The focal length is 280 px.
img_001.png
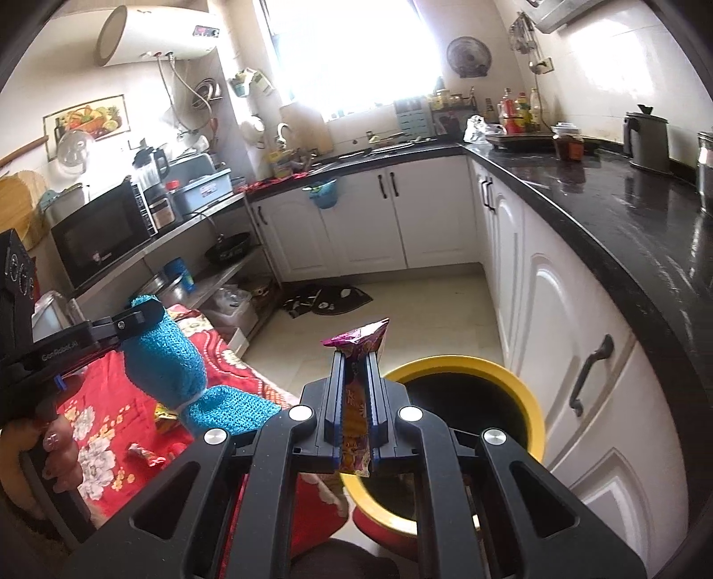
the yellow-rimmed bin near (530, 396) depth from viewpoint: 29.0 cm
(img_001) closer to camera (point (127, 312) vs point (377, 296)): point (127, 312)
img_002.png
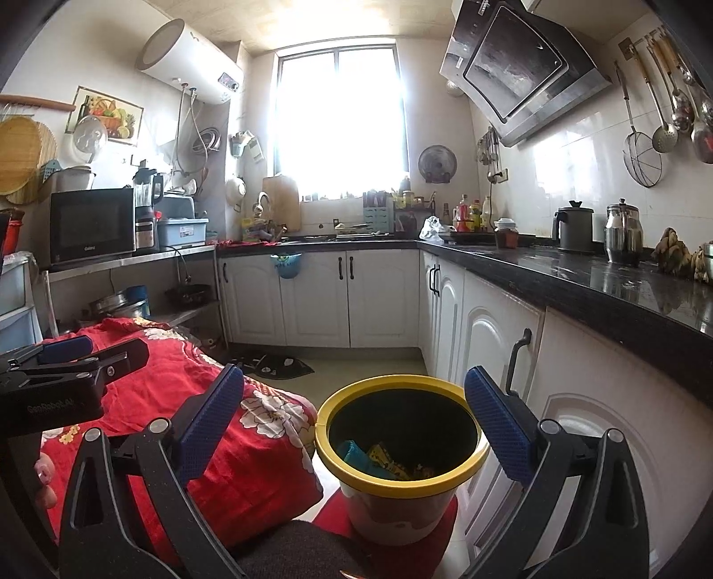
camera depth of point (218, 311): 164.4 cm
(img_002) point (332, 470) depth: 28.7 cm
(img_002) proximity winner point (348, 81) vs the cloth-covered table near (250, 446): the cloth-covered table near (250, 446)
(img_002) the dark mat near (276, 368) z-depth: 156.4 cm
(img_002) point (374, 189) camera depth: 195.4 cm
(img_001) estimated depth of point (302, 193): 142.0 cm
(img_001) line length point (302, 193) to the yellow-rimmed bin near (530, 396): 141.8 cm
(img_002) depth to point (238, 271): 161.0 cm
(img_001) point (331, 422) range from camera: 7.7 cm
